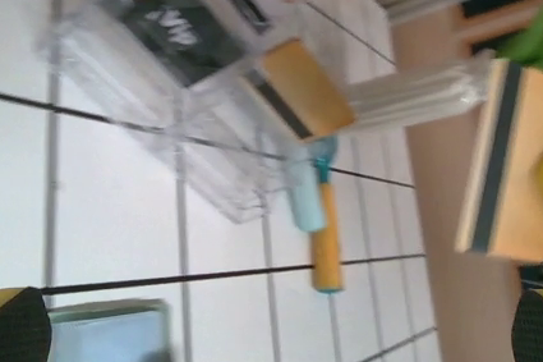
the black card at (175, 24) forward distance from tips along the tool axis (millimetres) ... 237
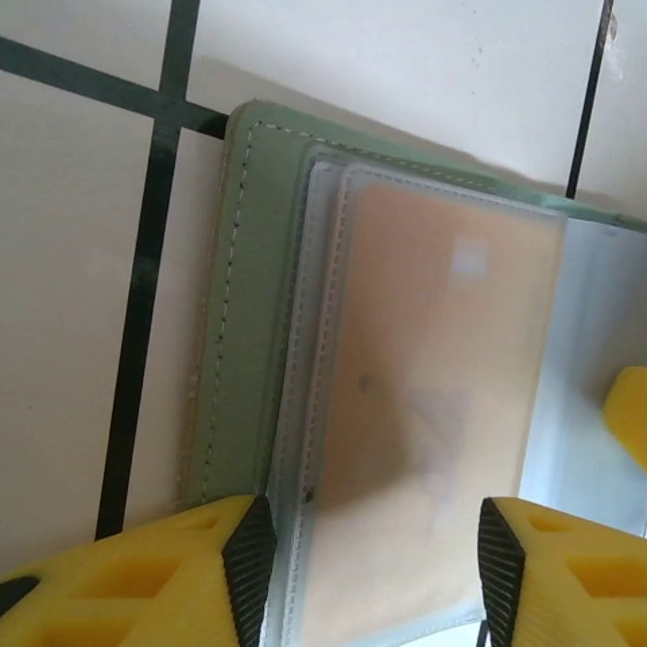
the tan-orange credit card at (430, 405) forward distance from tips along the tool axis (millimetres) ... 21
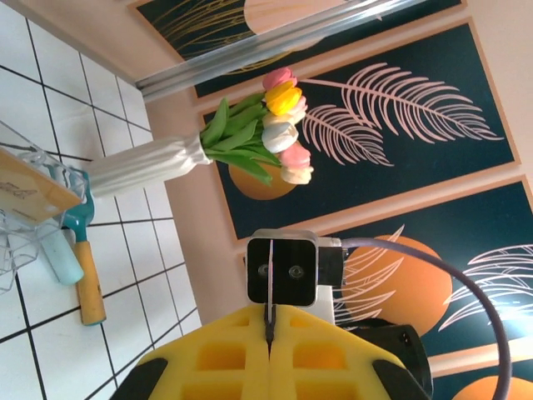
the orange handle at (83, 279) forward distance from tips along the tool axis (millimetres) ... 240
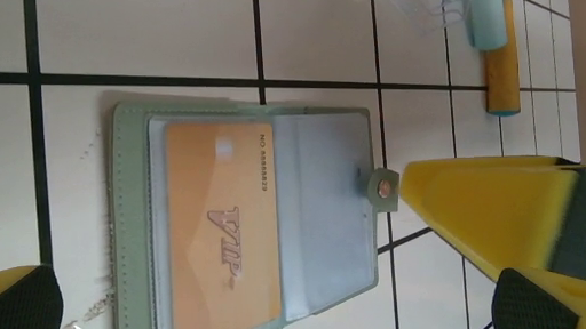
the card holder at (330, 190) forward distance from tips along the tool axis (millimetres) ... 122
